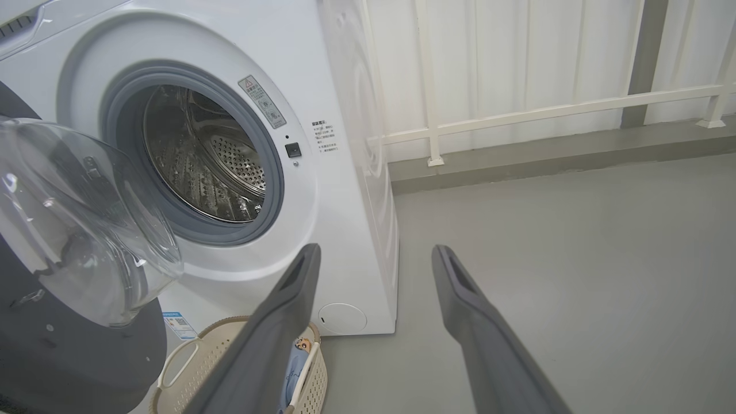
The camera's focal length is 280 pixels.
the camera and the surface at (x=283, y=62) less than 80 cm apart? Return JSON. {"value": true}
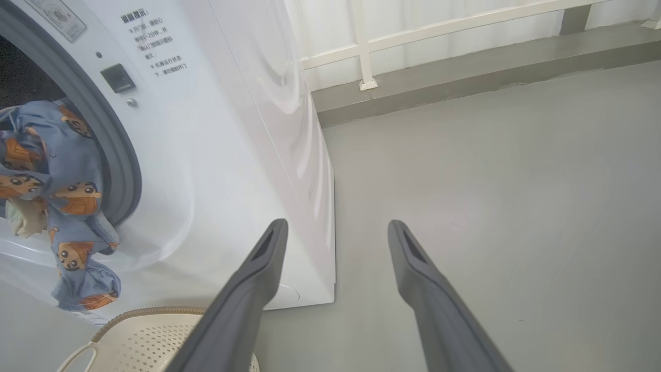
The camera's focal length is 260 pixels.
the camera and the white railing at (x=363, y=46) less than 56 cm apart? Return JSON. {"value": false}
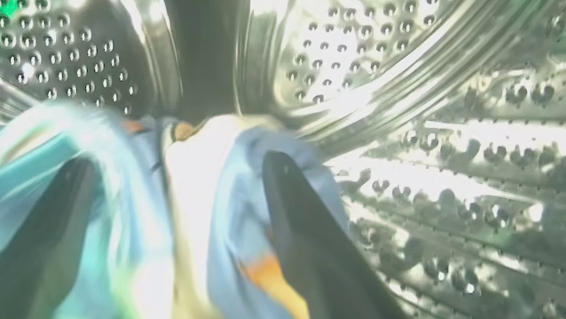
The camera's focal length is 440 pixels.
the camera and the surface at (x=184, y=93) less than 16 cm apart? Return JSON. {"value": false}
